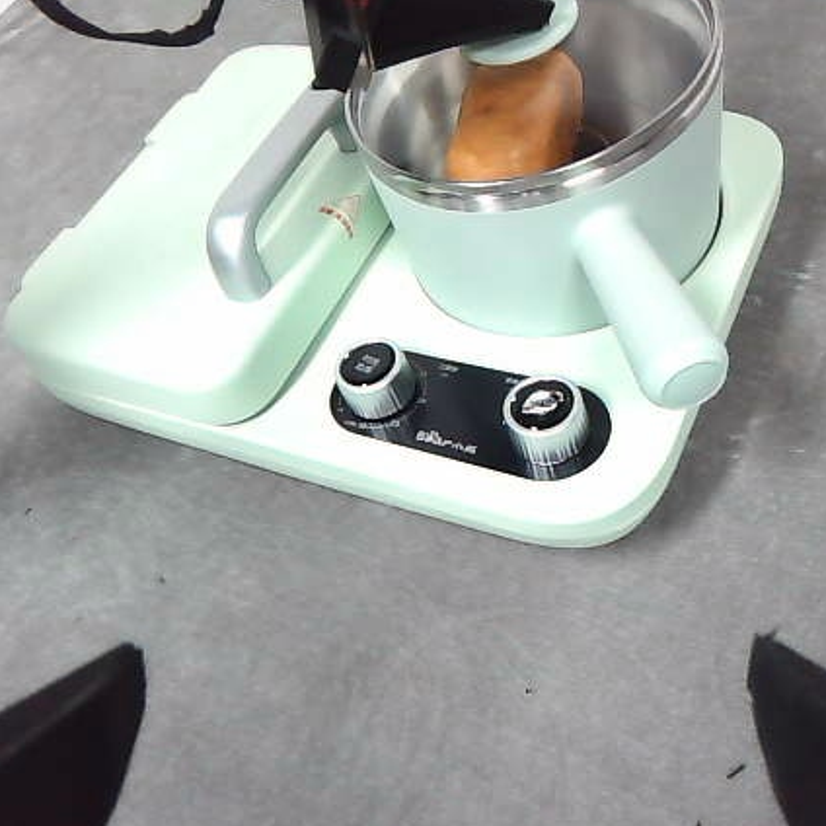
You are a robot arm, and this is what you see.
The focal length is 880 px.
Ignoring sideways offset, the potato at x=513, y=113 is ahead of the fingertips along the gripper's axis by 29 cm.
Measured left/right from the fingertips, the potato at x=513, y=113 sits 3 cm to the right.
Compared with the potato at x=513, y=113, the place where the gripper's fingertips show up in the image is lower.
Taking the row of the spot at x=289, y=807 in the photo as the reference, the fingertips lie above it.
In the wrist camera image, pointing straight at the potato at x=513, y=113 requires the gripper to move up.
